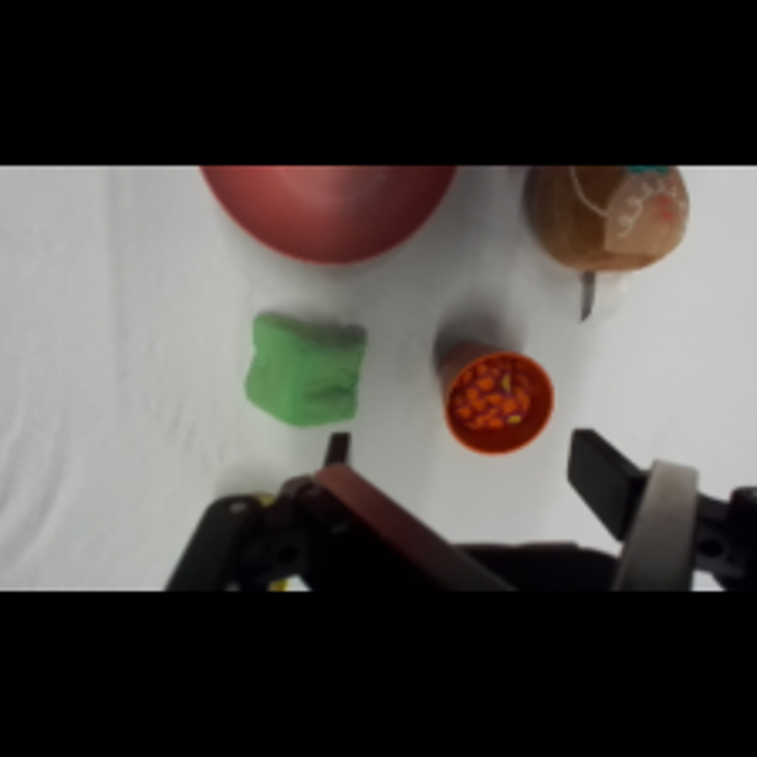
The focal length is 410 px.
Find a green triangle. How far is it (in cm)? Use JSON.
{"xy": [309, 366], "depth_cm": 32.2}
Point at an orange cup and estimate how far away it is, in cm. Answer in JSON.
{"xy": [498, 400], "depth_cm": 31.0}
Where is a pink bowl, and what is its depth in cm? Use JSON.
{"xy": [329, 207], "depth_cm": 31.7}
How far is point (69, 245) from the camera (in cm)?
32.5
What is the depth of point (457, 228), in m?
0.34
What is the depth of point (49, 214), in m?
0.32
